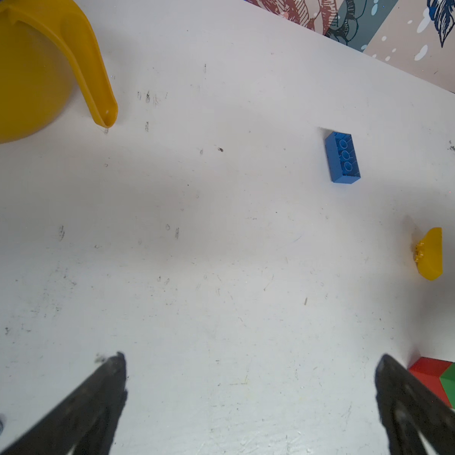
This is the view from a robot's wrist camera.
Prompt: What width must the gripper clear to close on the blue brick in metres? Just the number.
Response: 0.040

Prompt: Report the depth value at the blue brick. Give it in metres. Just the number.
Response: 0.350

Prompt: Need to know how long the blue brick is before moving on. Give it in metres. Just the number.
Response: 0.071

